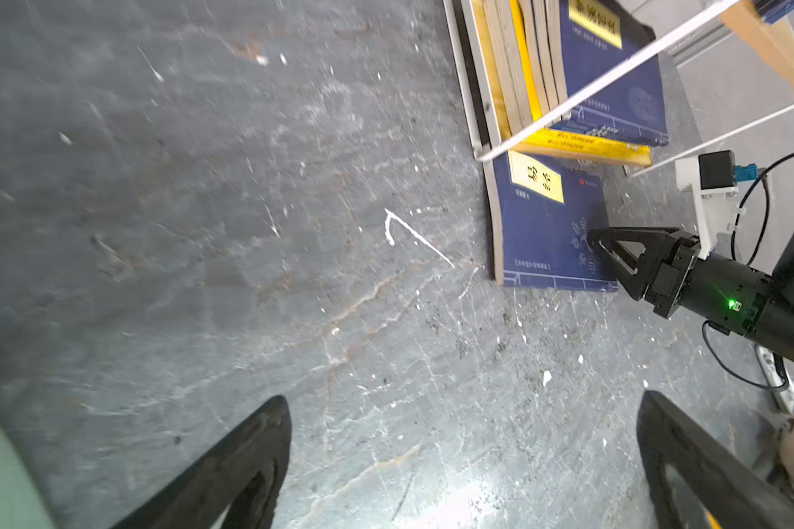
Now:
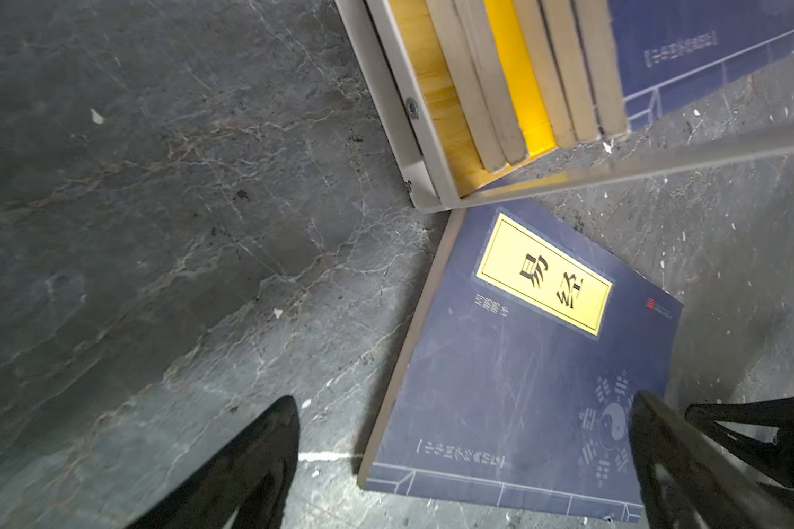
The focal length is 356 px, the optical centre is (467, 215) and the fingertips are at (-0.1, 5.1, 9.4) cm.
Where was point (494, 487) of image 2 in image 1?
[551, 279]
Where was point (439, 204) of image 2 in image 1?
[491, 150]
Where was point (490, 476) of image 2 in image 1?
[548, 273]
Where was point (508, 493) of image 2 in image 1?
[557, 281]
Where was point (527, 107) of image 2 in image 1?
[533, 106]
